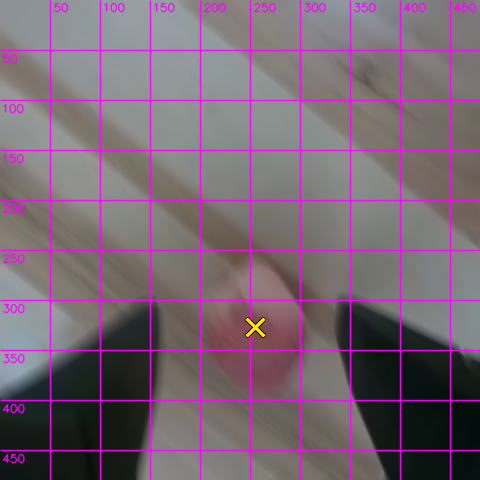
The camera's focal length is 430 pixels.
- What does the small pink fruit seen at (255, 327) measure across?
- 28 mm.
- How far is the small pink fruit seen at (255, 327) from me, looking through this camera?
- 105 mm.
